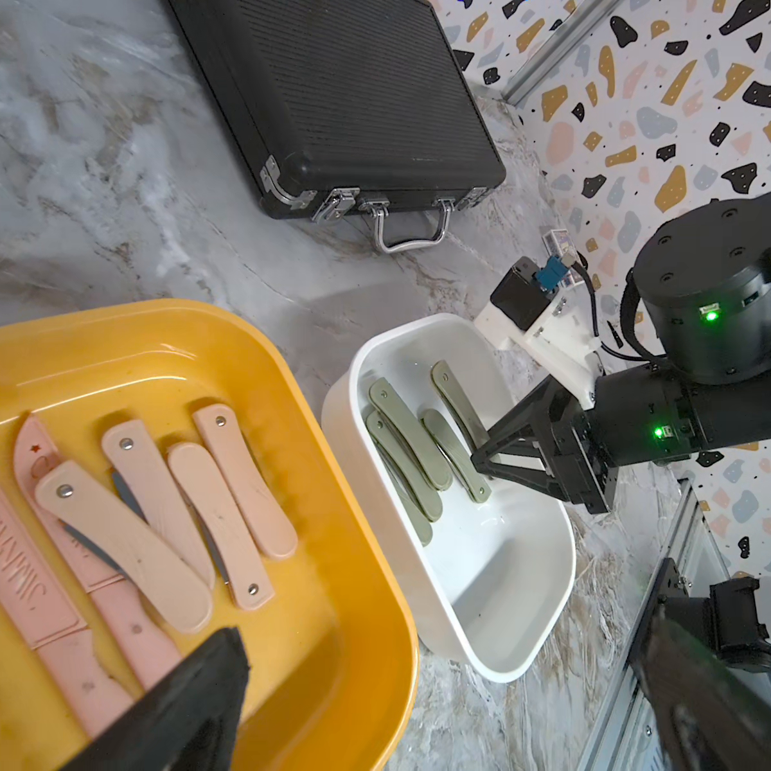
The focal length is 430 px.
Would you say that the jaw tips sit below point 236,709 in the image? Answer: no
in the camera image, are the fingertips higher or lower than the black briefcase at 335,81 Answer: lower
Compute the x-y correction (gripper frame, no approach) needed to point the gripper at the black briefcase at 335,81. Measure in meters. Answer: 0.087 m to the left, 0.144 m up
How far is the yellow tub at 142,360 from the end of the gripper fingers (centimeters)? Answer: ~23.0 cm
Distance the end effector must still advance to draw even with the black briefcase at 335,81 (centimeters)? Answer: ~34.6 cm
